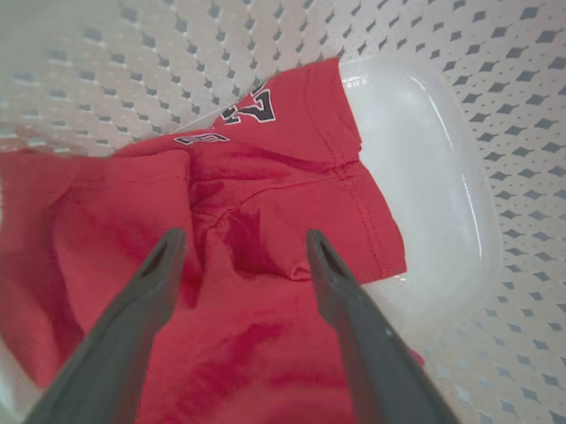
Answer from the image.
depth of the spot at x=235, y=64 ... 16.3 centimeters.
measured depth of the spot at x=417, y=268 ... 22.3 centimeters.
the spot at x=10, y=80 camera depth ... 9.3 centimeters.
